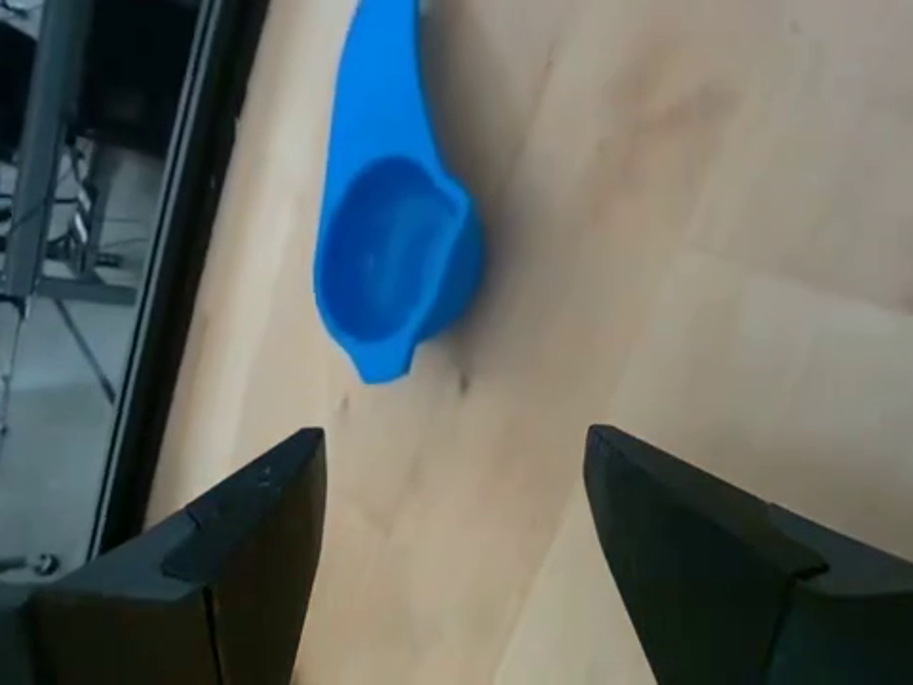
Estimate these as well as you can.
1. In tool terms, how much left/right and up/down until the tool tip points at the small blue plastic measuring cup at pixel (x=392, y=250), in meters?
0.015 m left / 0.025 m up
2. How far forward along the tool axis does the small blue plastic measuring cup sit relative to the gripper's fingertips, in meters?
0.061 m
